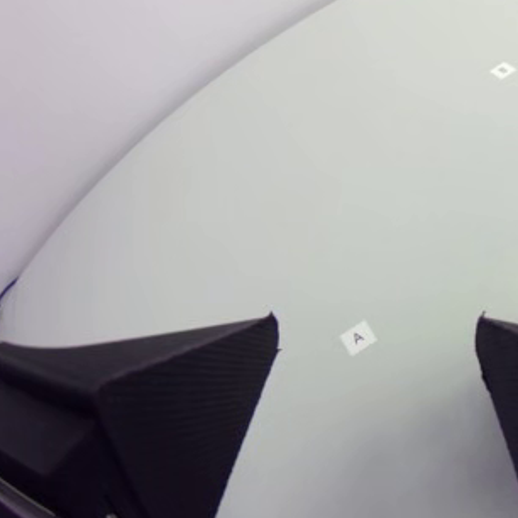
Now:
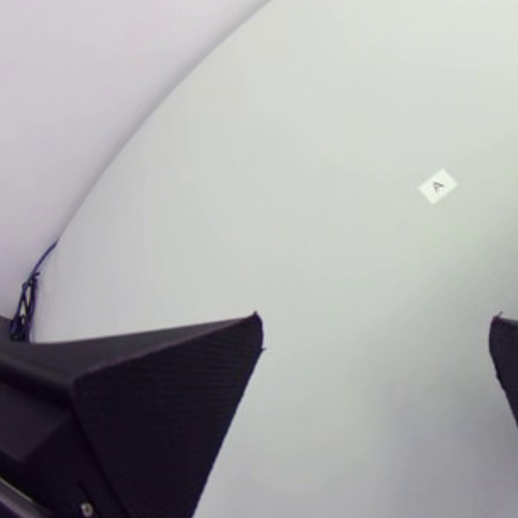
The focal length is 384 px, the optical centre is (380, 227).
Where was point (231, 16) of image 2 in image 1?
[193, 77]
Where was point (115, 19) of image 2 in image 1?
[78, 72]
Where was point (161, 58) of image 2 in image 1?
[122, 115]
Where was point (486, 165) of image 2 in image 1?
[409, 320]
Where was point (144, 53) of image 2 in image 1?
[105, 109]
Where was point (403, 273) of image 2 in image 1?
[321, 413]
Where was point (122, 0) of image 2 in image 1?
[85, 54]
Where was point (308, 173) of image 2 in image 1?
[245, 292]
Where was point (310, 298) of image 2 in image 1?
hidden
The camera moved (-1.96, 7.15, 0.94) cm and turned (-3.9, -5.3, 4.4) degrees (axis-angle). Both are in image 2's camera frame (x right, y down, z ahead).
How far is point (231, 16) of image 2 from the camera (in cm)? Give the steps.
In image 1: (193, 77)
Lens distortion: too large to triangulate
Depth by eye ≈ 41.3 cm
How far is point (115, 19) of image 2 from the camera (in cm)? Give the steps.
In image 1: (78, 72)
Lens distortion: too large to triangulate
Depth by eye ≈ 32.6 cm
